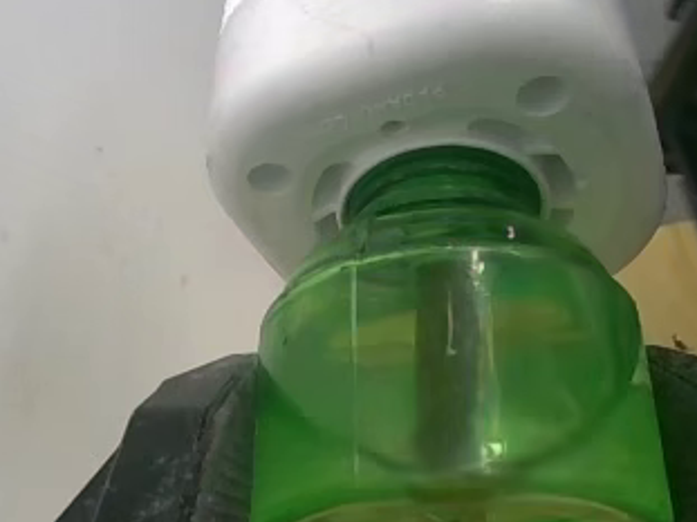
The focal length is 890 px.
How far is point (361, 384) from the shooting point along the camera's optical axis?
8.4 cm

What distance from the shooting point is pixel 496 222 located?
0.090 m

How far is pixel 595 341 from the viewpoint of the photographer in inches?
3.39

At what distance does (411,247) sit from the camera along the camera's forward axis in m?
0.088

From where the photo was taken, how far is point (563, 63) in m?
0.089

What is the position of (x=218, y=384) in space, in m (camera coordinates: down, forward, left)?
(0.012, 0.086, 0.013)

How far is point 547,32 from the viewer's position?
0.288 feet

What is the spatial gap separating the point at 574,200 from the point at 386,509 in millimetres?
45

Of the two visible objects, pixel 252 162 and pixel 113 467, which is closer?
pixel 113 467

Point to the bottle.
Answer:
(444, 424)

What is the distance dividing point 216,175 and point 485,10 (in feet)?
0.118

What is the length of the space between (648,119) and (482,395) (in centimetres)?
3.9

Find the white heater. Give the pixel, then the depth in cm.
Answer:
[431, 39], 8.9 cm

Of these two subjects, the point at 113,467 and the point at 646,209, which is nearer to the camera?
the point at 113,467

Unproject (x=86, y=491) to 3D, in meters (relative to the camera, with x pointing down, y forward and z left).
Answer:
(0.018, 0.069, 0.021)

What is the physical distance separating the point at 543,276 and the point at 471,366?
0.012 m

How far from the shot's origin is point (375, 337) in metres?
0.086

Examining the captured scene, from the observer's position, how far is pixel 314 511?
0.082 m
